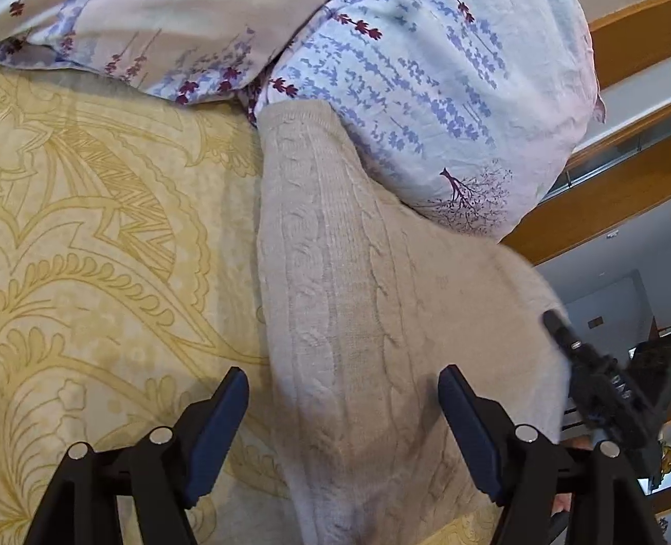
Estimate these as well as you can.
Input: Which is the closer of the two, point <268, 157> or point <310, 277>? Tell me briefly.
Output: The nearer to the camera, of point <268, 157> and point <310, 277>, is point <310, 277>.
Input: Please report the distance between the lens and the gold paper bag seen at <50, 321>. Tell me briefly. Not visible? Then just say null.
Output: null
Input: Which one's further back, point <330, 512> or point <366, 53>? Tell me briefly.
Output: Depth comparison of point <330, 512> and point <366, 53>: the farther is point <366, 53>.
